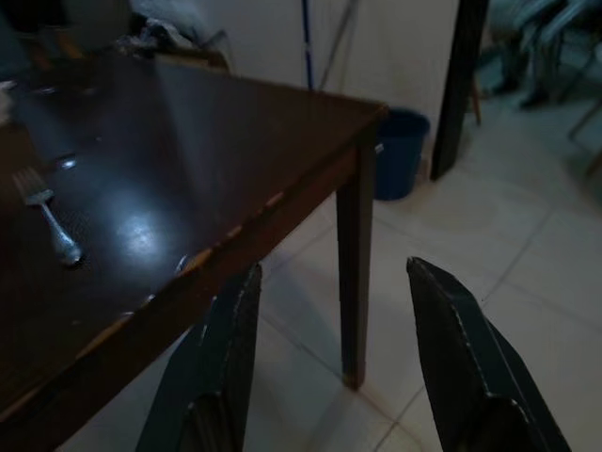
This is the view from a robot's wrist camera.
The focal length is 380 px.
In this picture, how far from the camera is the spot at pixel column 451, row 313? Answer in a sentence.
The spot at pixel column 451, row 313 has a depth from the camera of 82 millimeters.
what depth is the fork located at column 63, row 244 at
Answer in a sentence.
The image puts the fork located at column 63, row 244 at a depth of 328 millimeters.
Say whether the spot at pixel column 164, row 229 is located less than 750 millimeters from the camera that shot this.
Yes.
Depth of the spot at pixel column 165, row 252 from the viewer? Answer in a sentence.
In this image, the depth of the spot at pixel column 165, row 252 is roughly 312 millimeters.
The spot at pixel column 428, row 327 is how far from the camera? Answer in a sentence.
The distance from the camera to the spot at pixel column 428, row 327 is 92 millimeters.
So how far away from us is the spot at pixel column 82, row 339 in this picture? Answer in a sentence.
Along the camera's viewing axis, the spot at pixel column 82, row 339 is 252 millimeters out.
